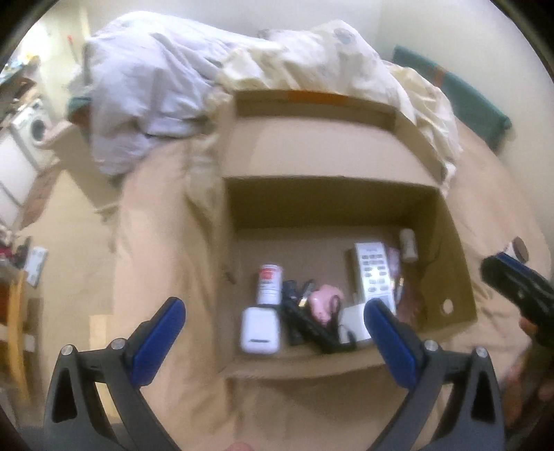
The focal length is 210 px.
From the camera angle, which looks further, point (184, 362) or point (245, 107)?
point (245, 107)

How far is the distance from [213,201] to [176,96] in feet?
1.168

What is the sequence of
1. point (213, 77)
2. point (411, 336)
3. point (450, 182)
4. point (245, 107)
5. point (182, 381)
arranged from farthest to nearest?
point (213, 77) → point (450, 182) → point (245, 107) → point (182, 381) → point (411, 336)

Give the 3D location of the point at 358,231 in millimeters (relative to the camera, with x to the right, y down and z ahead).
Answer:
(128, -7, 310)

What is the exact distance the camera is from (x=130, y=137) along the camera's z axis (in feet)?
1.104

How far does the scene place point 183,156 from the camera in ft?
1.305

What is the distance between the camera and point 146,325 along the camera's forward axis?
7.5cm

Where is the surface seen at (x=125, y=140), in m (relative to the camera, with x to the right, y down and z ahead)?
(-0.305, -0.193, 0.324)

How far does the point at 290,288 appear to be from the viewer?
259 mm

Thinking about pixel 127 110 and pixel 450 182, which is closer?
pixel 127 110

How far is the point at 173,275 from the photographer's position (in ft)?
0.890

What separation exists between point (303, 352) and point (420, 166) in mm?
305

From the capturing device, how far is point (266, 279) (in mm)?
249

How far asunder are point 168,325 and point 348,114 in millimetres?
391

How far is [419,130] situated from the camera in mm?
257

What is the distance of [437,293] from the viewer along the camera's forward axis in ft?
0.755

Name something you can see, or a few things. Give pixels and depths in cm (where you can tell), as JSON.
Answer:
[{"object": "battery", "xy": [306, 293], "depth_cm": 25.5}, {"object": "red-labelled white bottle", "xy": [269, 283], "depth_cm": 24.7}, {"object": "small jar", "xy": [519, 246]}, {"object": "open cardboard box", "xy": [450, 278], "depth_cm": 20.7}]

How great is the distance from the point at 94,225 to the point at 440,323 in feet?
4.565
